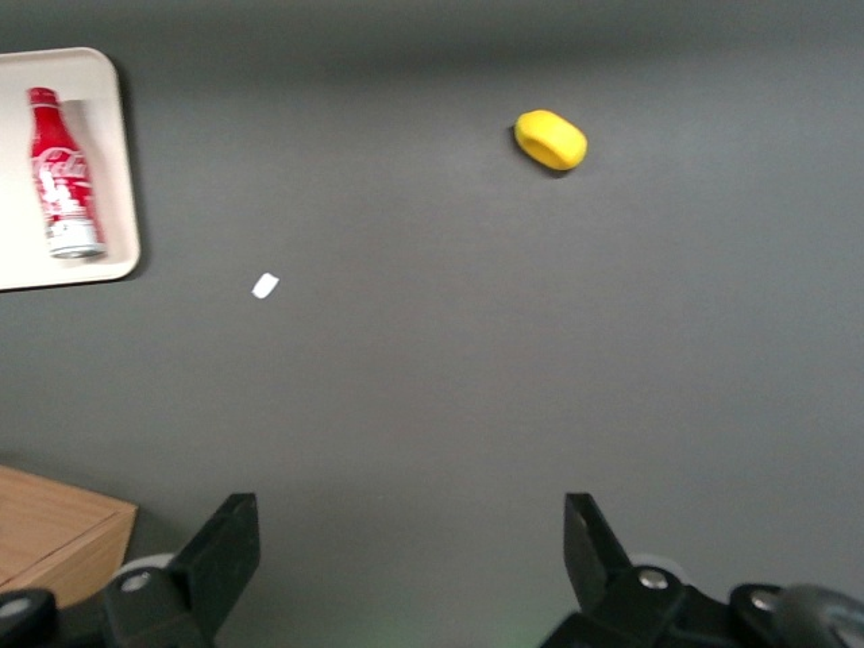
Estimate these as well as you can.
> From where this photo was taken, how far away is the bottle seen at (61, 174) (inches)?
22.4in or so.
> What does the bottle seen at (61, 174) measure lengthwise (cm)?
It's 19.0cm long.
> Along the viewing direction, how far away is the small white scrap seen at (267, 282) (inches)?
About 24.5in from the camera.
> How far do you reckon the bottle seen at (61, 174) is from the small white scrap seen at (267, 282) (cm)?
roughly 24.8cm
